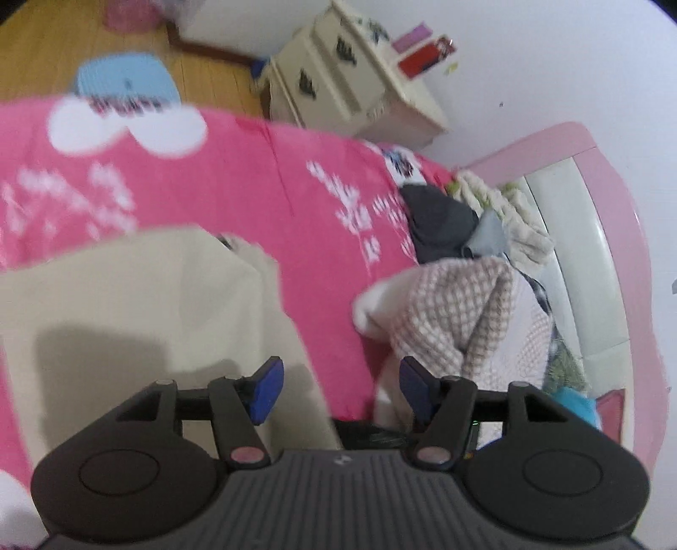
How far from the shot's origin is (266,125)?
40.2 centimetres

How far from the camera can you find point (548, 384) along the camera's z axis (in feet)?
1.880

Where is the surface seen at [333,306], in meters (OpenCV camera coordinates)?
(-0.009, 0.022, 0.393)

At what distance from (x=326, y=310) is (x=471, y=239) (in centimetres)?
40.2

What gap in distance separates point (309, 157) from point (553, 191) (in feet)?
2.772

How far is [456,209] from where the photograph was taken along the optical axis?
1.955 feet

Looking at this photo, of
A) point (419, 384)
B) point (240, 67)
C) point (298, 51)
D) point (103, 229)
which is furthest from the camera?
point (240, 67)

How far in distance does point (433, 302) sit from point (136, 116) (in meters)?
0.397

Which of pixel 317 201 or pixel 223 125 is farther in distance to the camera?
pixel 317 201

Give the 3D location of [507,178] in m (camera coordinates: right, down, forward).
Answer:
(0.557, -0.370, 0.908)

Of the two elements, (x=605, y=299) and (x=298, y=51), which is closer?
(x=605, y=299)

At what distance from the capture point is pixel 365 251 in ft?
1.545

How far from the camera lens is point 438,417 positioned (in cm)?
7.5

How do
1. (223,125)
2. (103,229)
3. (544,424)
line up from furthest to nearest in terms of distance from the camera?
1. (223,125)
2. (103,229)
3. (544,424)

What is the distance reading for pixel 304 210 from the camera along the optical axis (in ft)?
1.317

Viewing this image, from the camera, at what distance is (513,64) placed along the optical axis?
83.7 cm

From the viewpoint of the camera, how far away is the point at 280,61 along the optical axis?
3.265 ft

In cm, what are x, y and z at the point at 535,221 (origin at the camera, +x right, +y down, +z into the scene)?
(60.6, -21.2, 83.4)

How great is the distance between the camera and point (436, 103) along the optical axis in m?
1.044

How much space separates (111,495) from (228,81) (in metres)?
1.433

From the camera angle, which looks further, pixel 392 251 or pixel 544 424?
pixel 392 251

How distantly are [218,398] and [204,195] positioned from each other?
0.274 metres

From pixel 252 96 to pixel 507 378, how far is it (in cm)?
135.9
